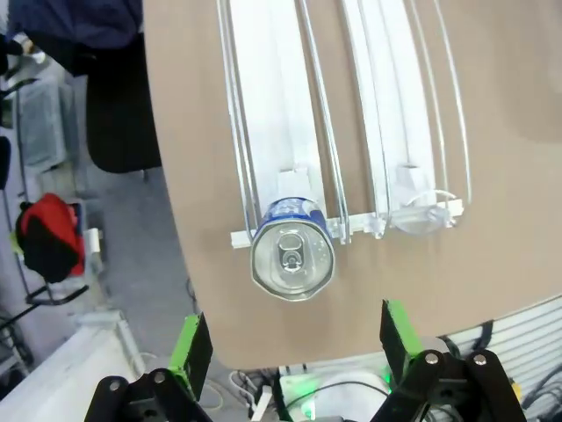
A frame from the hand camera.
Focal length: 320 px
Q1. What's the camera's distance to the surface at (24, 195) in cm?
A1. 118.2

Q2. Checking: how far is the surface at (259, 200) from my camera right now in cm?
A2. 31.6

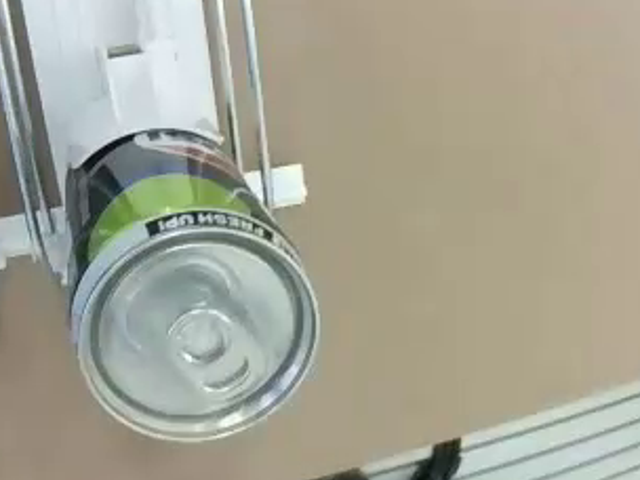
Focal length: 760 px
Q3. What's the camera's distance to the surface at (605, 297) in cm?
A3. 39.6

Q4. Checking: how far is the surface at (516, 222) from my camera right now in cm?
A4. 35.9

